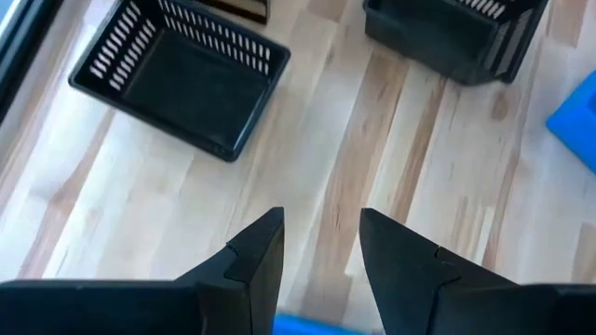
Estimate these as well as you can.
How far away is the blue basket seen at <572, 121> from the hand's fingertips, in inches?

13.4 inches in a straight line.

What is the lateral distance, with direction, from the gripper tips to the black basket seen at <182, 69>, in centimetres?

I'd say 13.3 centimetres left.

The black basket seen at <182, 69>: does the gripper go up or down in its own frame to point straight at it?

Go up.

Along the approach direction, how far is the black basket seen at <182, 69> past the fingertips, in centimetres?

Around 23.2 centimetres to go.

